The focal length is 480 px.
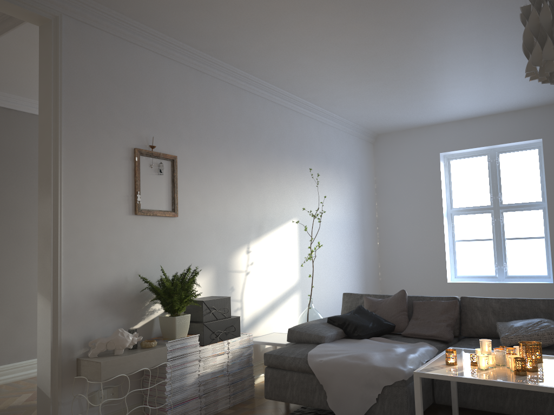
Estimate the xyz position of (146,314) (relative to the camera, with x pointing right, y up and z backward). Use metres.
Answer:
(-0.91, -0.69, -3.34)

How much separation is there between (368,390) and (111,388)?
162cm

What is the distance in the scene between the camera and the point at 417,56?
13.5 feet

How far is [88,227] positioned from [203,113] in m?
1.45

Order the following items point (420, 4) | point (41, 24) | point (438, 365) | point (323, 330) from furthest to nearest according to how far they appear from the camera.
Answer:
point (323, 330) > point (420, 4) > point (41, 24) > point (438, 365)

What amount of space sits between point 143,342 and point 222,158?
1743mm

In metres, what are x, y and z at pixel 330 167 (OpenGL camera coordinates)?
(0.65, 0.58, -5.79)

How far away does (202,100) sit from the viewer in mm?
3978

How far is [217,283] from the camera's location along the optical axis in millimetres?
3973

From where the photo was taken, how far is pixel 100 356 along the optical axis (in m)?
2.81

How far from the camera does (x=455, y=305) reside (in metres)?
3.91

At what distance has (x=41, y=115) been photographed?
2.94 m

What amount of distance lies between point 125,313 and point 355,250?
11.9ft

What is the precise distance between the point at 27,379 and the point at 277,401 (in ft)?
8.60

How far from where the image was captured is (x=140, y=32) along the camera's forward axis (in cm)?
340

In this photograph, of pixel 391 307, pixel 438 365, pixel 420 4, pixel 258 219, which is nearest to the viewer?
pixel 438 365

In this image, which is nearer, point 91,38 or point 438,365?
point 438,365

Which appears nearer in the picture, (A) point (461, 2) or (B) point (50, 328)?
(B) point (50, 328)

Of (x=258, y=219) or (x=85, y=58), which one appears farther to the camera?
(x=258, y=219)

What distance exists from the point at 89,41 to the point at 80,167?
2.74 ft

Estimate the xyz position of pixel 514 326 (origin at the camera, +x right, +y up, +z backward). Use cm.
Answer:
(167, -78, -337)

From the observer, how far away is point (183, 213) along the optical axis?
3.70 metres

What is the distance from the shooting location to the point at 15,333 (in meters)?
4.68
